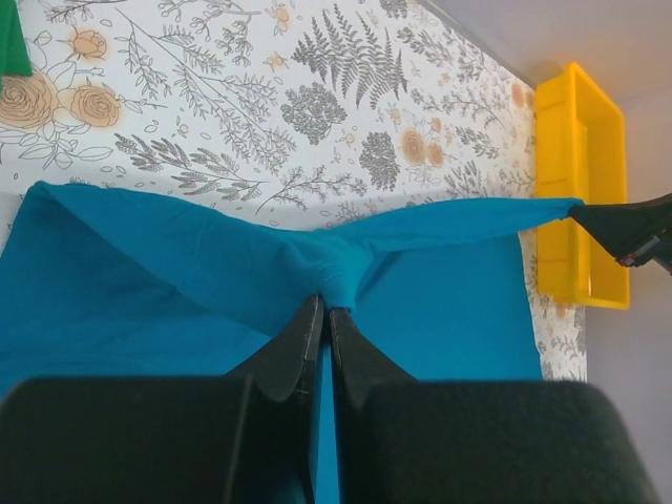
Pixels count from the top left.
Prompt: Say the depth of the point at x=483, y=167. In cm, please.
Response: Estimated at 55.5 cm.

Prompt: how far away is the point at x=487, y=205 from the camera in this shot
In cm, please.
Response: Maybe 47.9 cm.

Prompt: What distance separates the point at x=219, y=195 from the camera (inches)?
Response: Around 12.2 in.

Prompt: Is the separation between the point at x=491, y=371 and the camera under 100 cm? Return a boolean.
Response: true

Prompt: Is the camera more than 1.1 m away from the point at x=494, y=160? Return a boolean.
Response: false

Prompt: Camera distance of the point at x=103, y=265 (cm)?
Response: The camera is 25.4 cm from the point at x=103, y=265.

